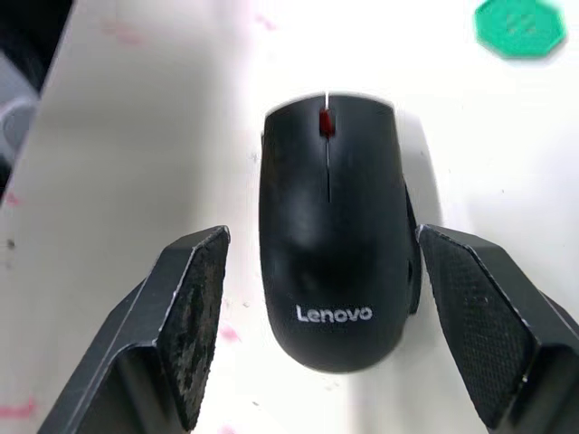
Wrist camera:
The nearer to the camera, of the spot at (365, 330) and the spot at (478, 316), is the spot at (478, 316).
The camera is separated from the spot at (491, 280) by 7 cm.
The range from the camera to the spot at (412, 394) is 13 cm.
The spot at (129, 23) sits 21 cm from the camera.
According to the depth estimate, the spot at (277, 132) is 15 cm from the camera.
